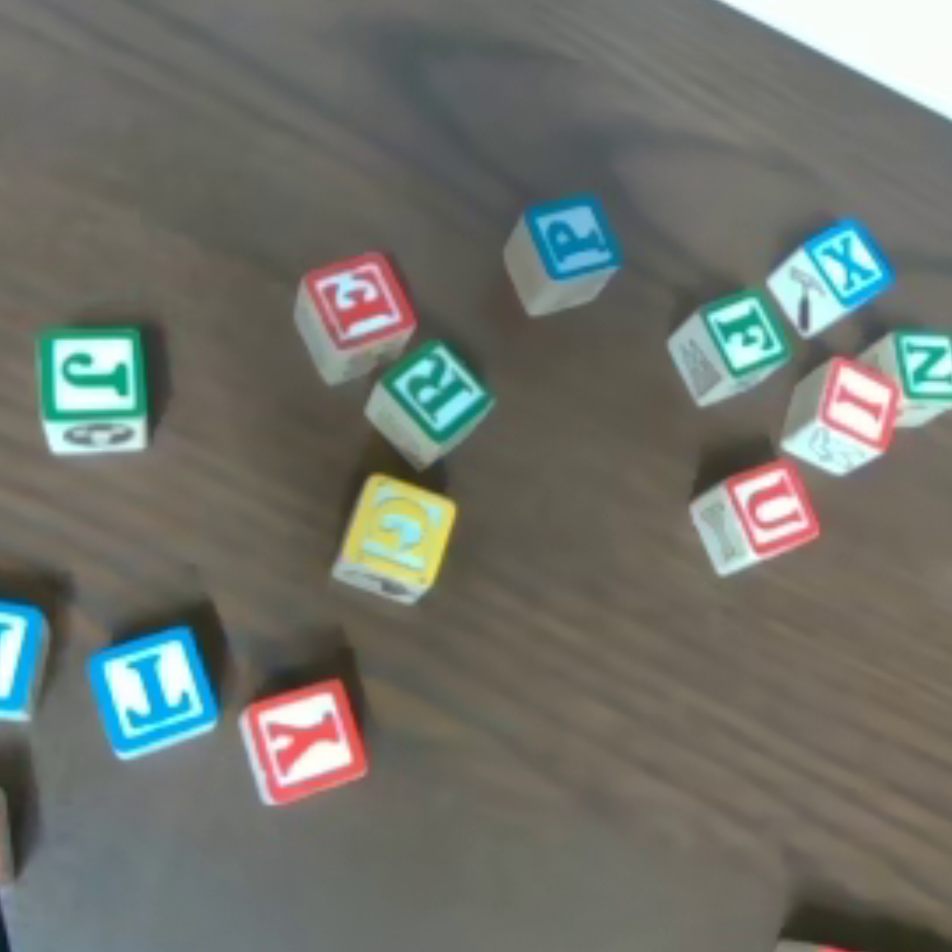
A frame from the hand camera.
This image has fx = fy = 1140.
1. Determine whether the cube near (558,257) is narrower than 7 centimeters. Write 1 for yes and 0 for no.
1
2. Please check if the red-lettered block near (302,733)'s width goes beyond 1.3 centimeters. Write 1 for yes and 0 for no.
1
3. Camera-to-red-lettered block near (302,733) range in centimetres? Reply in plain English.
Depth: 33.6 centimeters.
